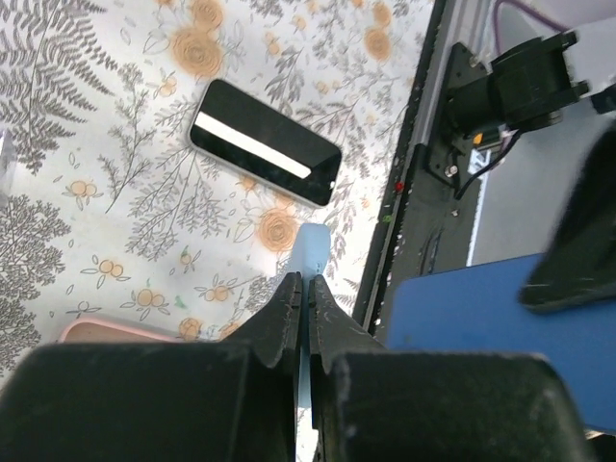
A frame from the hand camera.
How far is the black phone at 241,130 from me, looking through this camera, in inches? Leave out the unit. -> 13.1
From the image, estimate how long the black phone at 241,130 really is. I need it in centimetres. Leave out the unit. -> 14.4
